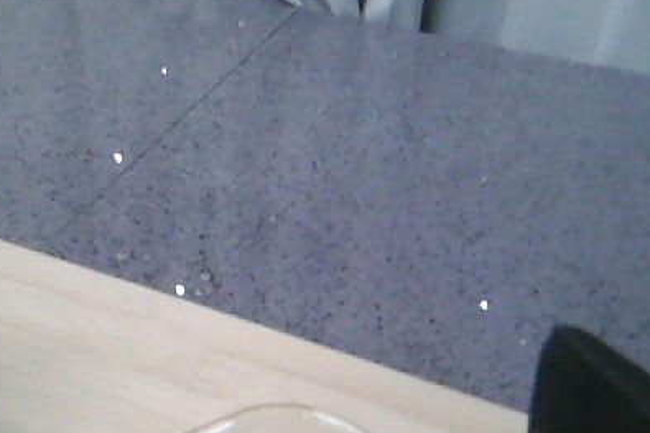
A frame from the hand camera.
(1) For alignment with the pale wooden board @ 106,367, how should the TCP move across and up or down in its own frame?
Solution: 51 mm to the left / 76 mm down
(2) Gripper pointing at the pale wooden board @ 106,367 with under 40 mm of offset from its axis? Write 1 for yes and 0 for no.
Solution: 0
